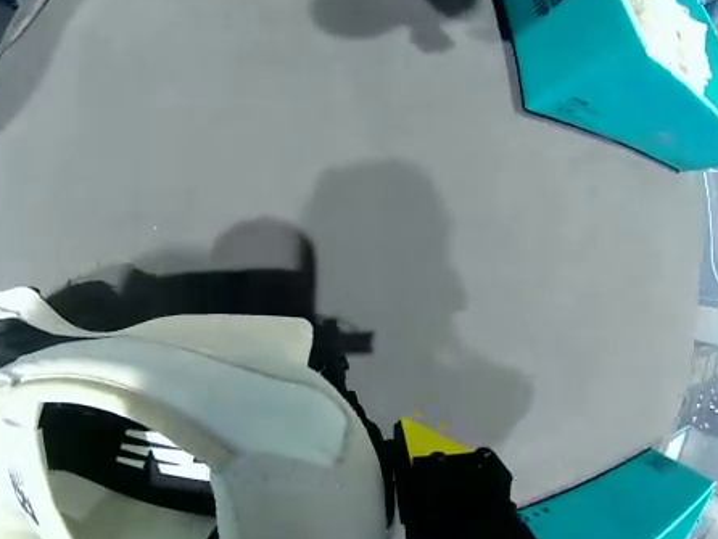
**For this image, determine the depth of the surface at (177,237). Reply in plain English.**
The distance from the camera to the surface at (177,237) comes out to 8.8 inches.

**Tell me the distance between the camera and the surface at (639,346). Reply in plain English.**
The camera depth at the surface at (639,346) is 11.4 inches.

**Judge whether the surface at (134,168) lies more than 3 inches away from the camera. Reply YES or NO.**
YES.

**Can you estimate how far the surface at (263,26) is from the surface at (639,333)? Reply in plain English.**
A string stretched from the surface at (639,333) to the surface at (263,26) would measure 19.2 inches.

